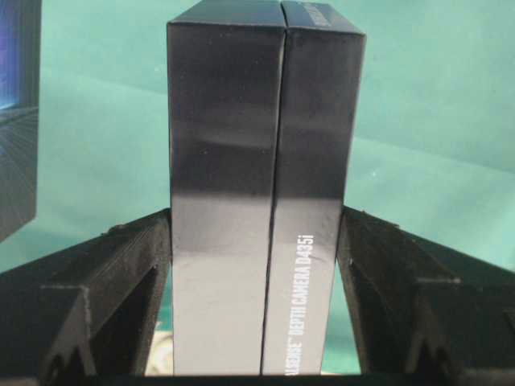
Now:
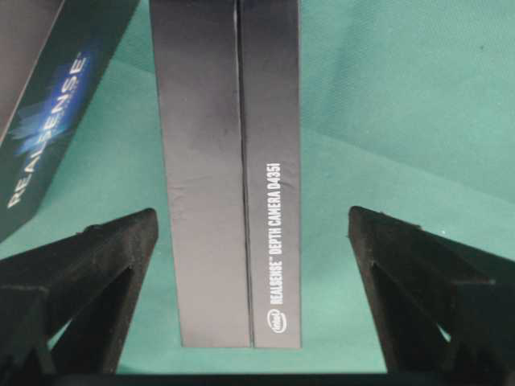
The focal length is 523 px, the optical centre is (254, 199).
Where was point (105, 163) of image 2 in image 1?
[160, 156]
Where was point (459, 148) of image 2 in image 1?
[372, 119]
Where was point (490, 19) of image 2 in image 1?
[375, 41]
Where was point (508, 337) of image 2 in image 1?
on the gripper
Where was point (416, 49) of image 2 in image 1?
hidden
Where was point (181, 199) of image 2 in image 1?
moved
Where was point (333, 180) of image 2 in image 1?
hidden
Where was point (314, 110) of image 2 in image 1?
hidden
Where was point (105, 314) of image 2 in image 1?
on the gripper
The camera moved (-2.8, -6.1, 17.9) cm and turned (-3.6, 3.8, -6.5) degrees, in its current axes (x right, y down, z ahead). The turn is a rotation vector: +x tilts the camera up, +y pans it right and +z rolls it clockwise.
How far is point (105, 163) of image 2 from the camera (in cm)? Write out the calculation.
Same point in image 1: (160, 156)
Lens distortion: small
Corrected for the turn = (160, 156) rotated by (3.6, -3.8, 6.5) degrees = (130, 109)
Parallax in y = 109 − 163 = -54 px
Pixels from centre = 109 − 199 = -90 px
Depth = (focal length × move down − pixels from centre × move ahead) / parallax = (523 × (-6.1) − (-90) × 17.9) / (-54) = (-3190.3 − (-1611)) / (-54) = -1579.3 / (-54) = 29.2 cm
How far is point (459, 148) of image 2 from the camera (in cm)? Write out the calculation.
Same point in image 1: (372, 119)
Lens distortion: small
Corrected for the turn = (372, 119) rotated by (3.6, -3.8, 6.5) degrees = (347, 98)
Parallax in x = 347 − 459 = -112 px
Pixels from centre = 347 − 254 = 93 px
Depth = (focal length × move right − pixels from centre × move ahead) / parallax = (523 × (-2.8) − 93 × 17.9) / (-112) = (-1464.4 − 1664.7) / (-112) = -3129.1 / (-112) = 27.9 cm
